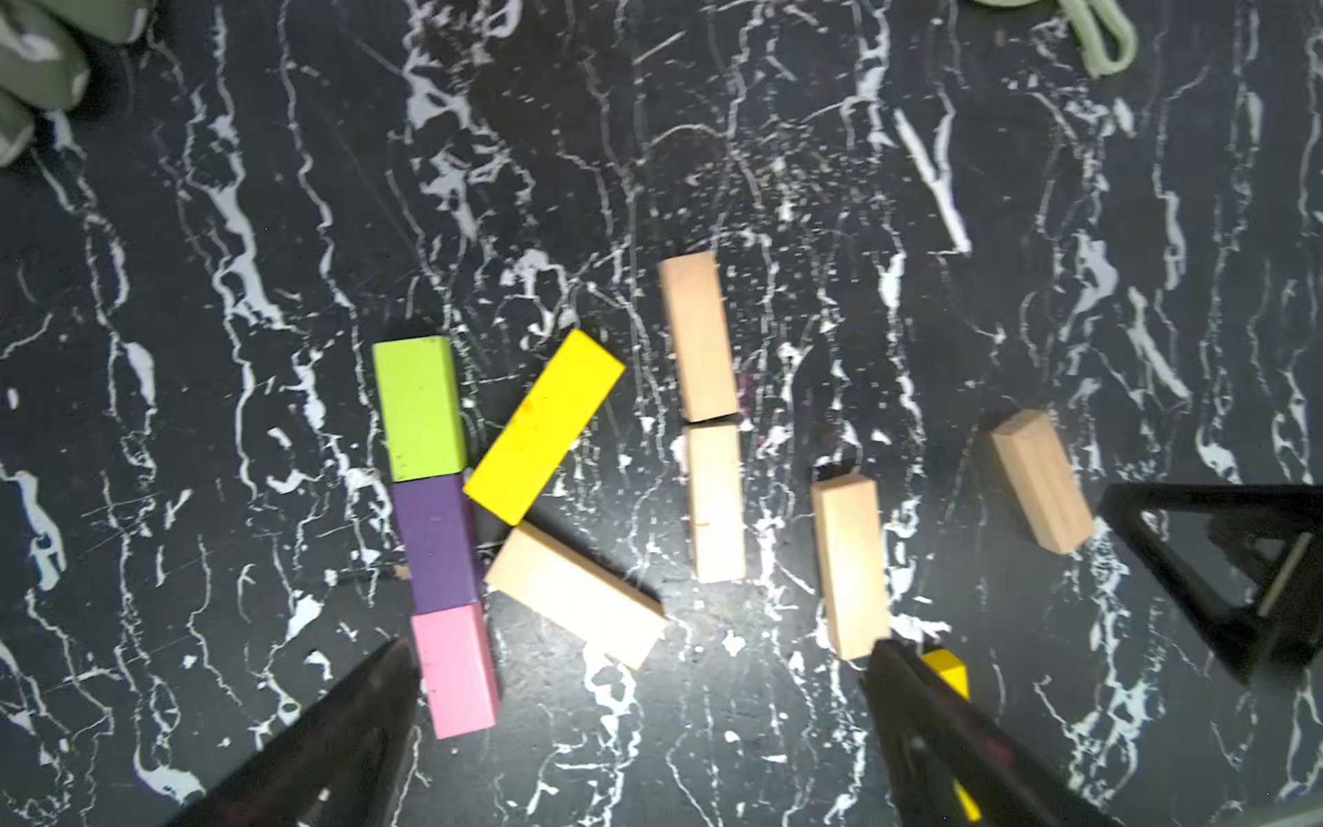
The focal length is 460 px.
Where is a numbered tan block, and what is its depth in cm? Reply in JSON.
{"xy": [1027, 443], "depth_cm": 25.2}
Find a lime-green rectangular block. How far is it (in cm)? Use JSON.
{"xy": [415, 363], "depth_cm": 21.2}
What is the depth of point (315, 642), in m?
0.23
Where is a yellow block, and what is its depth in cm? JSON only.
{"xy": [567, 394], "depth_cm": 22.1}
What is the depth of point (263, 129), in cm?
21.0
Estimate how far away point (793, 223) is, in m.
0.24
